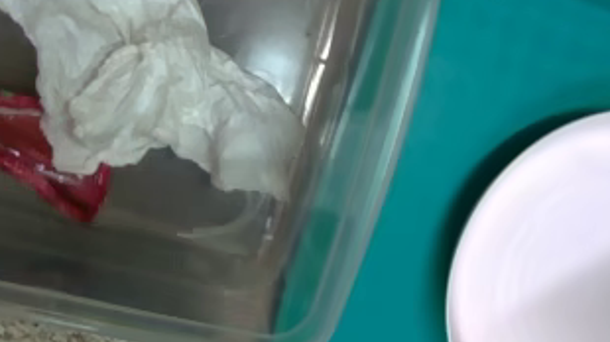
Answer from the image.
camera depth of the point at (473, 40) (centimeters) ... 32.2
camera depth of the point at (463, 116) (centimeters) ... 32.6
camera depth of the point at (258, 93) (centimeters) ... 28.7
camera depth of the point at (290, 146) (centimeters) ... 29.5
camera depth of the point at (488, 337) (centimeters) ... 33.6
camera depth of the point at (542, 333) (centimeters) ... 34.2
